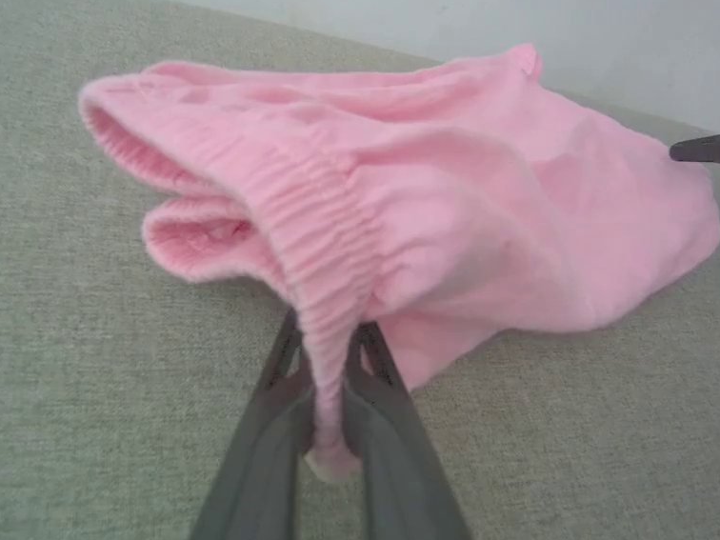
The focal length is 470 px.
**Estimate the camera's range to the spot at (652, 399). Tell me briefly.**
It's 0.178 m away.

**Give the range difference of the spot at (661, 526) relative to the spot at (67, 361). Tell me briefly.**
About 0.031 m further away.

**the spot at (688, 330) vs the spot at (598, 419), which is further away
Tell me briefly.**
My answer is the spot at (688, 330).

